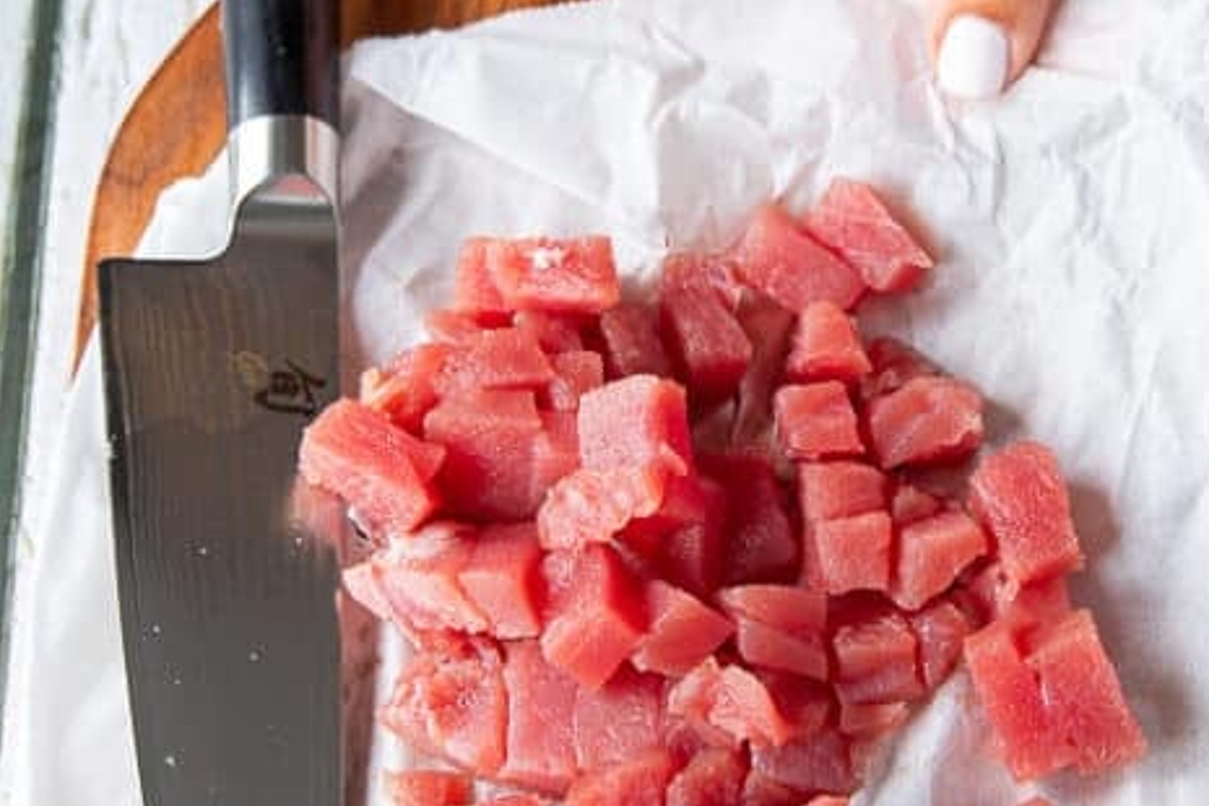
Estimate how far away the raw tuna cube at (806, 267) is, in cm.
66.3
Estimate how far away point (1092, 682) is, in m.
0.608
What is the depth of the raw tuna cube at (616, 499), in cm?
61.9
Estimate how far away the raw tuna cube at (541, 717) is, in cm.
61.3
